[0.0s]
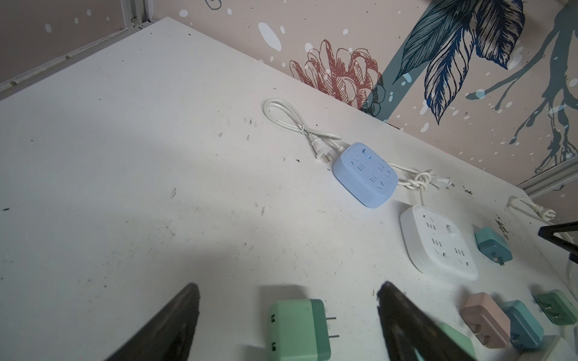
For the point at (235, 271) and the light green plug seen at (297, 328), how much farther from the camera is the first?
33 millimetres

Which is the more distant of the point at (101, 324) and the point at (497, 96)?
the point at (497, 96)

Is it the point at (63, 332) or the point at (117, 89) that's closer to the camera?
the point at (63, 332)

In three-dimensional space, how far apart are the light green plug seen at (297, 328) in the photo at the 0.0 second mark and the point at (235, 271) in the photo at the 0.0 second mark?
73 millimetres

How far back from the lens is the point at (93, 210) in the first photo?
181 millimetres

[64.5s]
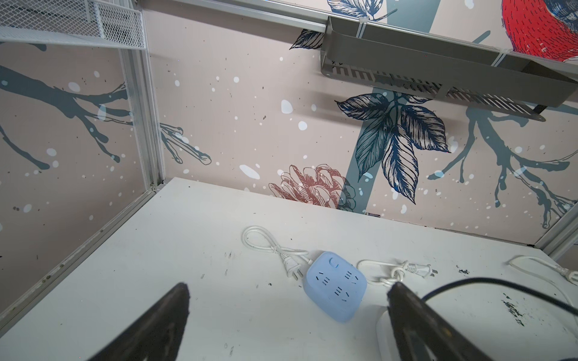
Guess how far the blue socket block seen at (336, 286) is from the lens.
357 millimetres

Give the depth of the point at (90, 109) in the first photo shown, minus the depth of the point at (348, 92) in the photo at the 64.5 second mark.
-258 millimetres

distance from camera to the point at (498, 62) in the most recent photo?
395 millimetres

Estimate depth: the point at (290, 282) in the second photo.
381 millimetres

